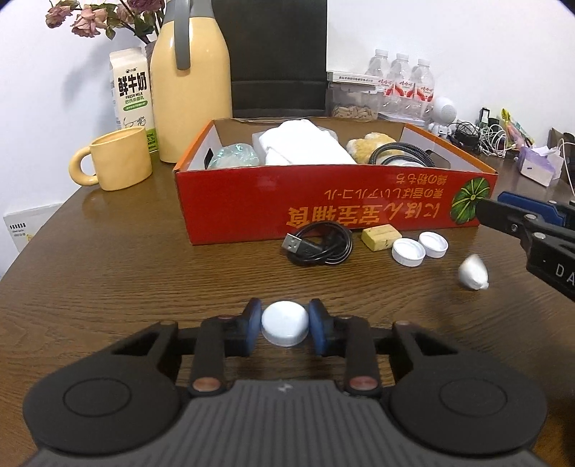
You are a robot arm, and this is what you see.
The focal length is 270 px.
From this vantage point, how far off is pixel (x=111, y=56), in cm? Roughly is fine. approx. 35 centimeters
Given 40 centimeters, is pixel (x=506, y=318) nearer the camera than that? yes
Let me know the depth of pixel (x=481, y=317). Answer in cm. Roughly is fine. approx. 16 centimeters
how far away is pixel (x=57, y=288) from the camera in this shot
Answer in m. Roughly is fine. approx. 0.18 meters
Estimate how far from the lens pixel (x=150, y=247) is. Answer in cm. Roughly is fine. approx. 23 centimeters
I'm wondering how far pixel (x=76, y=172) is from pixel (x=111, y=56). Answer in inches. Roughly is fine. approx. 10 inches
